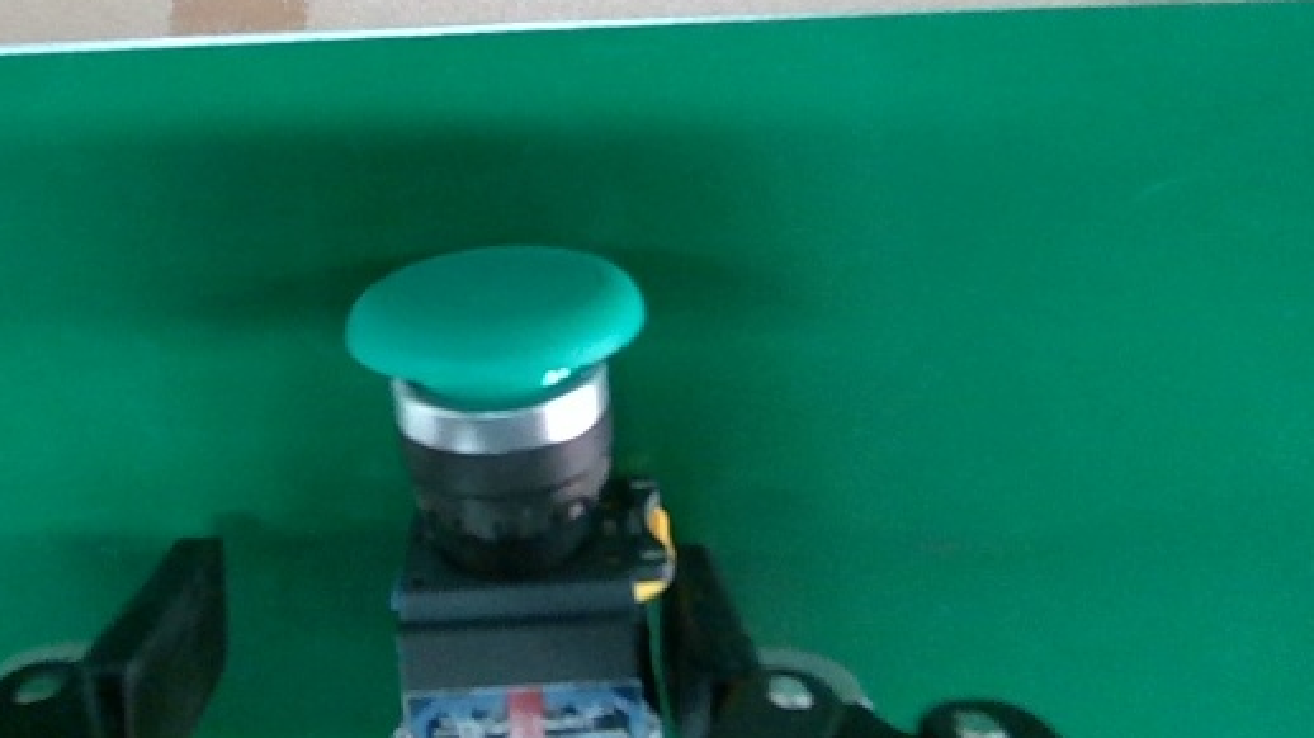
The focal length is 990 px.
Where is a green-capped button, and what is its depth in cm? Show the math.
Pixel: (493, 325)
Edges: (348, 327), (640, 327)
Span in pixels = 640 - 348 = 292 px
Physical span: about 3.7 cm
Depth = focal length * physical span / span in pixels = 990 * 3.7 / 292 = 12.5 cm
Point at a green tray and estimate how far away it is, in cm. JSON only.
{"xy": [972, 371], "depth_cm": 14.7}
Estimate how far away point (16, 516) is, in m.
0.158
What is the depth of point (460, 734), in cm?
12.8
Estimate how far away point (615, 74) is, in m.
0.140
